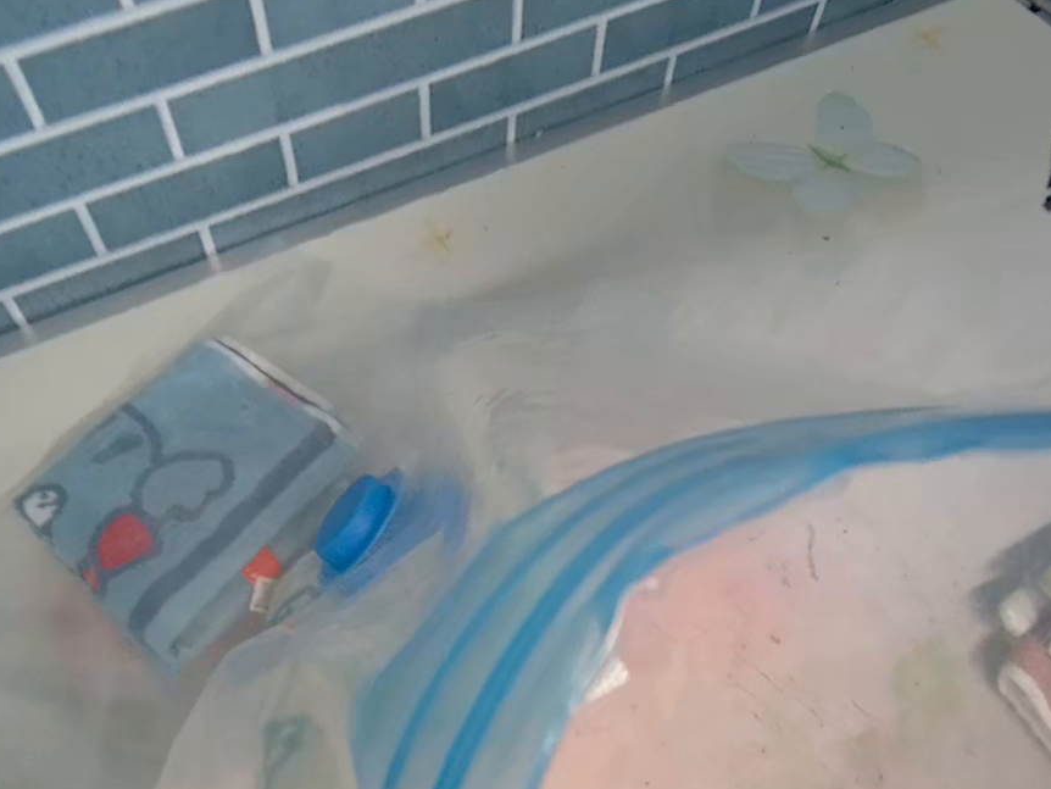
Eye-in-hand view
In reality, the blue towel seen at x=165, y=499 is 6 in wide.
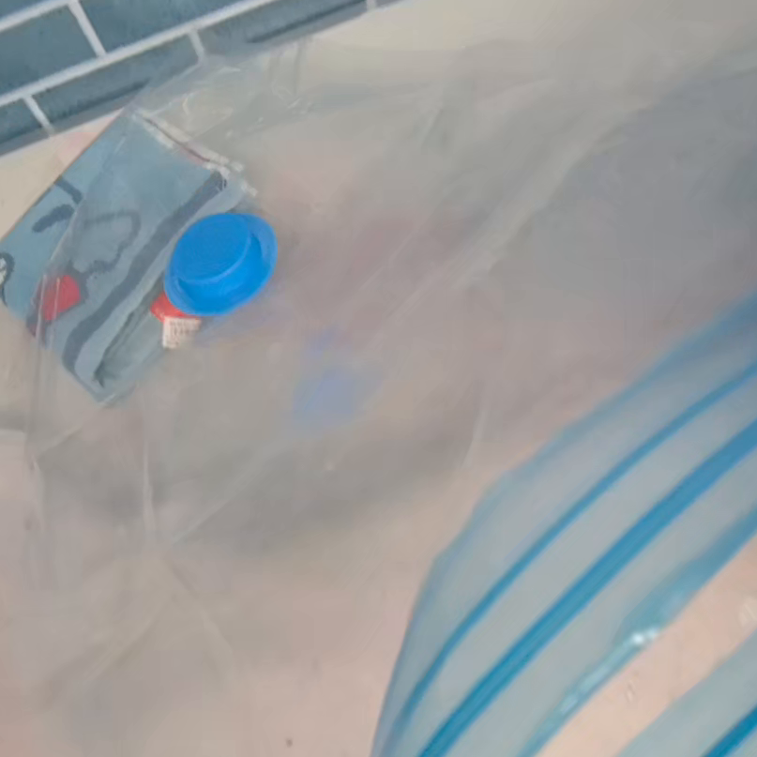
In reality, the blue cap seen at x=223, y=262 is 2 in wide.
